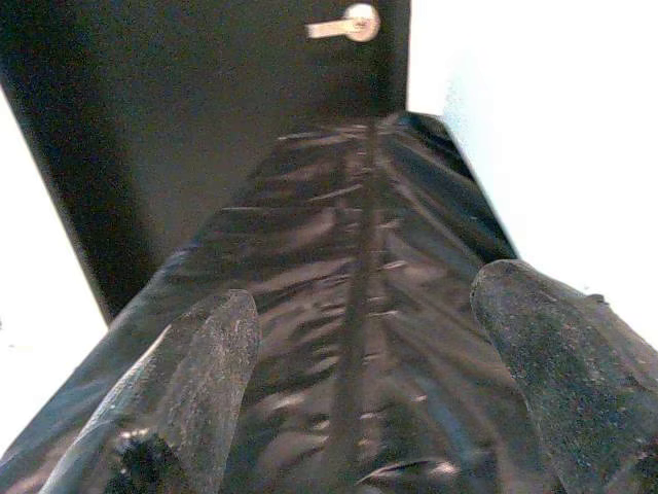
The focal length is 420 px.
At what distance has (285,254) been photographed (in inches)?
13.26

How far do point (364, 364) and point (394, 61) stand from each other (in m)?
0.68

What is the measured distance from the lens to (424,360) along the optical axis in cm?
23.7

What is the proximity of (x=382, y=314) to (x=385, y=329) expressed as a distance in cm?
1.4

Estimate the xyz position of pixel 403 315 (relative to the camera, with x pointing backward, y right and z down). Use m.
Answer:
(-0.270, 0.045, 0.044)

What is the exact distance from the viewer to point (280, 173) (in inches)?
19.35

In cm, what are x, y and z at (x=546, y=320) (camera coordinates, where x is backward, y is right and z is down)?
(-7.6, 3.9, 1.3)

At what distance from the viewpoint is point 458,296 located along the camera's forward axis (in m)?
0.28

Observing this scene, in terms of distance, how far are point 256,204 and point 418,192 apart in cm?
16.5

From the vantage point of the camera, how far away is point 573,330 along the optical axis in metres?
0.07

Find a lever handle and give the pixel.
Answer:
(344, 24)

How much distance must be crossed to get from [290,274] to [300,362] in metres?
0.09

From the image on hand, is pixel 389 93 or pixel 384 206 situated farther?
pixel 389 93

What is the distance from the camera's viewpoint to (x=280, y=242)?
35.5 centimetres

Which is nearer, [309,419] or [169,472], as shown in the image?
[169,472]

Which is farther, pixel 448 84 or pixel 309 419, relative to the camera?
pixel 448 84

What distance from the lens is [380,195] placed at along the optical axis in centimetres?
42.6

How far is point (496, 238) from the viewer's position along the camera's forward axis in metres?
0.35
